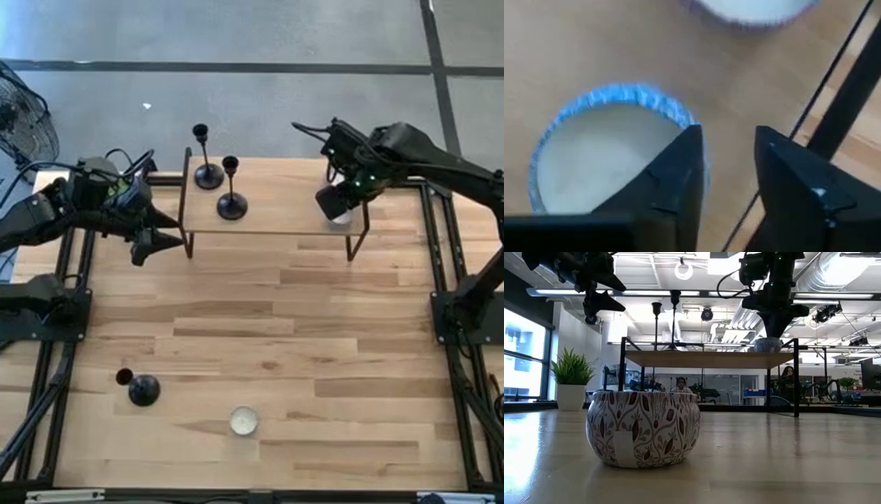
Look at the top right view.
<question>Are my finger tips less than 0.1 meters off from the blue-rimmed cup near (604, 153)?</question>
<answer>Yes.</answer>
